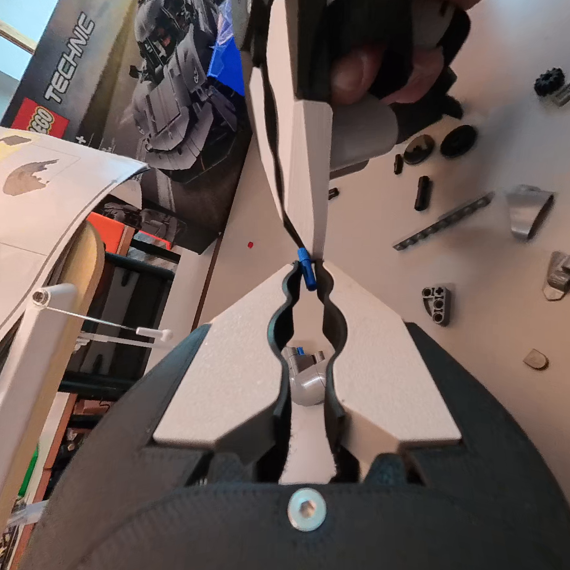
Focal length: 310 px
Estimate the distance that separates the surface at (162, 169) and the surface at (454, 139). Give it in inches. Approximately 15.0 inches
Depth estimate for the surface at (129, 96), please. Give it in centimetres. Approximately 42.9 centimetres
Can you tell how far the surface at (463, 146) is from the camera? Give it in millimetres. Approximately 201 millimetres
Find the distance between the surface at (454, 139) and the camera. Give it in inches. Approximately 8.2 inches
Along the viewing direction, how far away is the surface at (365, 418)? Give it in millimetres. Approximately 65 millimetres
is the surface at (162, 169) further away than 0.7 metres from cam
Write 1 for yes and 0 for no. 0
